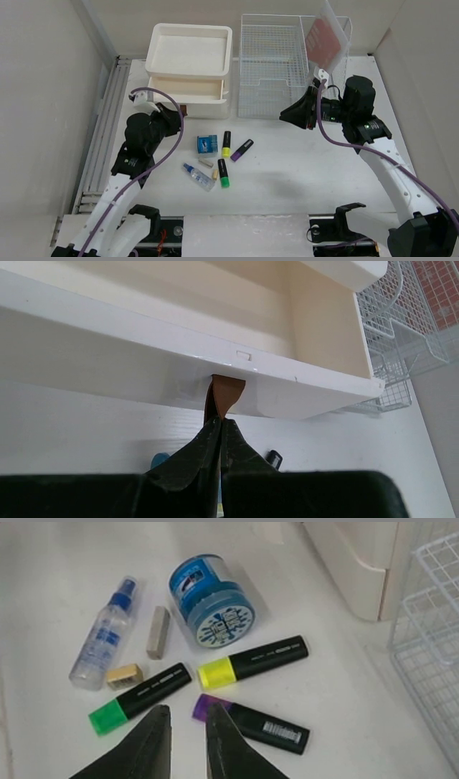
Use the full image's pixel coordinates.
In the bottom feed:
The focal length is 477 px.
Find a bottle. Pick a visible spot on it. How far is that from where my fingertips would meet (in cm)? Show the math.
Where the fingertips would meet: at (188, 714), depth ≈ 14.9 cm
Bottle: at (102, 635), depth ≈ 49.1 cm
Ahead = object depth - fingertip depth = 49.1 - 14.9 = 34.2 cm
Right of the fingertips ≈ -10.1 cm
Down from the fingertips ≈ -3.7 cm
Straight-line distance = √(ahead² + right² + down²) = √(34.2² + (-10.1)² + (-3.7)²) = 35.9 cm
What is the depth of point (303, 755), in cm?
40.7
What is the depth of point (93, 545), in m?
0.59
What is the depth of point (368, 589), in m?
0.41
